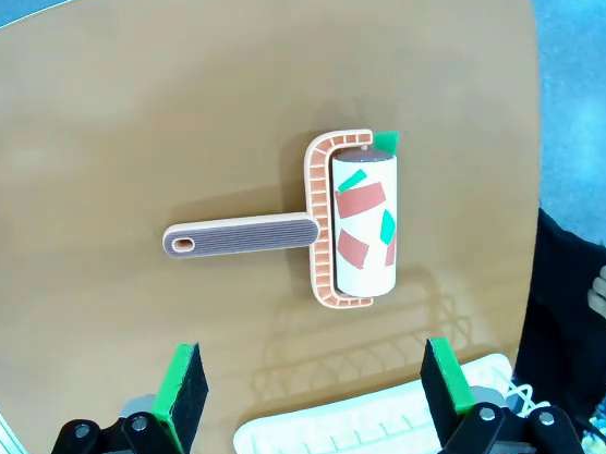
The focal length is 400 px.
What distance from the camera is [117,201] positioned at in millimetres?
273

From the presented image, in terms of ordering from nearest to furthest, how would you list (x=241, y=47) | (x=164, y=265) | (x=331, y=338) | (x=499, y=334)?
(x=241, y=47), (x=164, y=265), (x=331, y=338), (x=499, y=334)

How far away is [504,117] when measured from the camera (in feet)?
1.024

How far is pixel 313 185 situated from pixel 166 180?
0.352 ft

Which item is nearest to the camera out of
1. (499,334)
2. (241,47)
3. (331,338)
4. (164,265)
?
(241,47)

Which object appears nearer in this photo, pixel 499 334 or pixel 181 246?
pixel 181 246

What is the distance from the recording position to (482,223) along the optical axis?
340 millimetres

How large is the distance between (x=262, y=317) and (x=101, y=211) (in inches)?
6.14

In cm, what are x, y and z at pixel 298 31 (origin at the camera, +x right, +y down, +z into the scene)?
(-0.4, -14.2, 26.2)

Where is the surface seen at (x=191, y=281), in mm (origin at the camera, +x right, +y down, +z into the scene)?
(-89, 43, 303)

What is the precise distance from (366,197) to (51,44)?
0.840 ft

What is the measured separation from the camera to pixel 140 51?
24.4 centimetres

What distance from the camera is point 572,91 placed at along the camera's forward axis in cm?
116.8

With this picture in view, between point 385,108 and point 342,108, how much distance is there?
0.034 m

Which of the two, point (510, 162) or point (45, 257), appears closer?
point (45, 257)

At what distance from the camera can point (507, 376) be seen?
0.388 meters

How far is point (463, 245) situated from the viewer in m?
0.343

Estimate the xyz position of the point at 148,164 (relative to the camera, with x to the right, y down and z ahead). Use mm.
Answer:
(-112, -46, 271)

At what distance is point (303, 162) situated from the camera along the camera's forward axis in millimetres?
293

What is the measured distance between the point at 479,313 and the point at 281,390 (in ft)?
0.698

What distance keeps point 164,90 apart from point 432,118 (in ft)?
0.679

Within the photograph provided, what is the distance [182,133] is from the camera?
0.883ft
